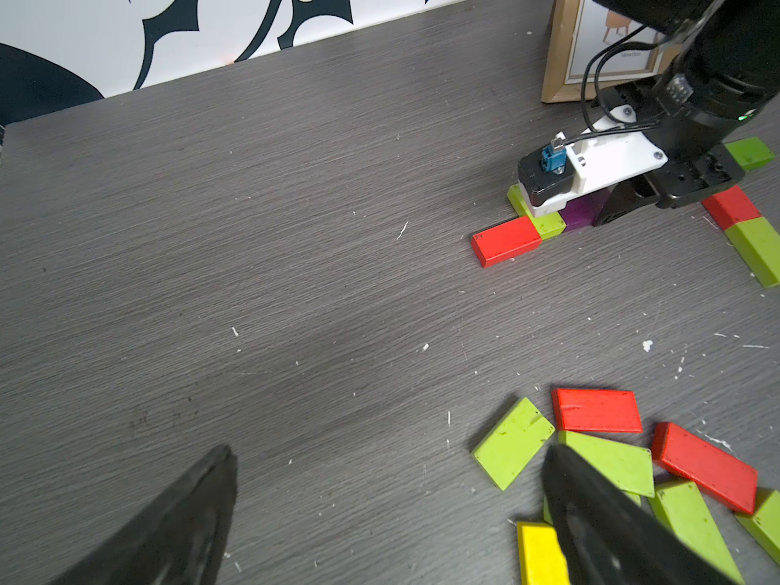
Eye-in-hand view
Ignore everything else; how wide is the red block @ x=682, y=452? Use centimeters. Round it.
Probably around 3 centimeters.
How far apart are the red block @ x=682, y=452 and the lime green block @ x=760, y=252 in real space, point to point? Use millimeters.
I'd say 199 millimeters.
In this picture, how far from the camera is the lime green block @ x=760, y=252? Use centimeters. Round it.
About 30 centimeters.
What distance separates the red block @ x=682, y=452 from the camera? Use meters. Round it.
The camera is 0.24 meters from the red block @ x=682, y=452.
